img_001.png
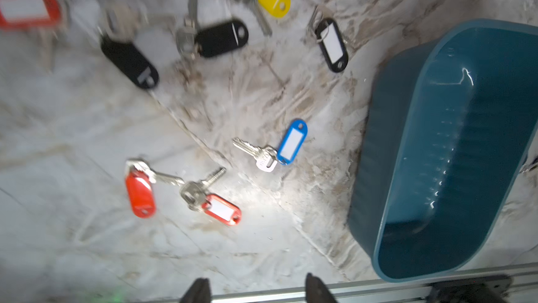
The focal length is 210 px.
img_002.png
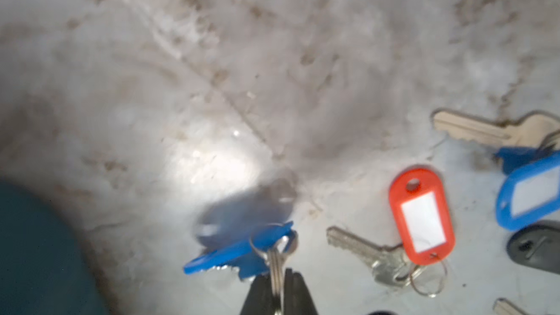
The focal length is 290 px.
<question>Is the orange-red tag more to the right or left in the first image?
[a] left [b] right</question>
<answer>[a] left</answer>
